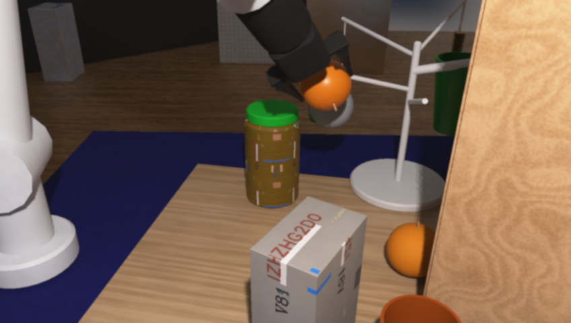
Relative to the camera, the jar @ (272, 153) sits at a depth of 66.4 cm.
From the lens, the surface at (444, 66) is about 65.8 cm away.
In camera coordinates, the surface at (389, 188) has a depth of 74.8 cm.
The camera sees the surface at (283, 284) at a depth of 38.2 cm.
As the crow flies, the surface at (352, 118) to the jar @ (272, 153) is 209.7 cm.
